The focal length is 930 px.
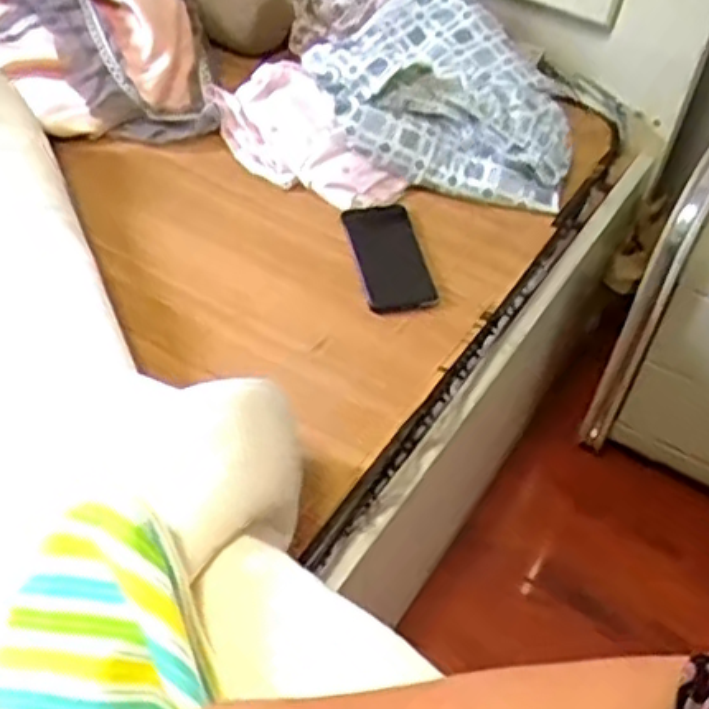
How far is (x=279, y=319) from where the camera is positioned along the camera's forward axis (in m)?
0.949

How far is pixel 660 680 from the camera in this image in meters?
0.383

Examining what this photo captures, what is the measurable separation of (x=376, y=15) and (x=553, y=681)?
98.9 centimetres

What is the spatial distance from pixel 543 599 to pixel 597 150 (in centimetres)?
58.3

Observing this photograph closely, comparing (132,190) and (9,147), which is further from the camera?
(132,190)

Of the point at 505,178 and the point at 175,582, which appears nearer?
the point at 175,582

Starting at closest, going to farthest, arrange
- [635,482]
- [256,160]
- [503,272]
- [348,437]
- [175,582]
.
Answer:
[175,582], [348,437], [503,272], [256,160], [635,482]

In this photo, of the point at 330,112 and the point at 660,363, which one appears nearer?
the point at 330,112

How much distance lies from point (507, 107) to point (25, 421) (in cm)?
63.5

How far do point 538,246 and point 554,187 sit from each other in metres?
0.080

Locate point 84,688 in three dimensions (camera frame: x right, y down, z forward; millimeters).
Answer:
(-156, 194, 532)

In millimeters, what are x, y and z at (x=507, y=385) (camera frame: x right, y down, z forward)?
(193, 39, 1180)

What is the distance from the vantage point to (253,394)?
66.1 cm

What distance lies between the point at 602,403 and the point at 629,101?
40.2 centimetres

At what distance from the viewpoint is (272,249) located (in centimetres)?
99.1

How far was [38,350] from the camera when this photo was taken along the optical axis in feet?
2.658

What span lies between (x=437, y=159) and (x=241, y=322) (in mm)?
301

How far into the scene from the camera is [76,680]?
53.7cm

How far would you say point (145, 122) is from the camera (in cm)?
112.2

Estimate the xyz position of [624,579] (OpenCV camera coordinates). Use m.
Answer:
(0.345, 0.288, 1.189)

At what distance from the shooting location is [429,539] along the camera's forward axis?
47.78 inches

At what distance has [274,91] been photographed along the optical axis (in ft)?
3.649

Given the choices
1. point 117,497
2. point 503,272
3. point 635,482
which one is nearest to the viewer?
point 117,497
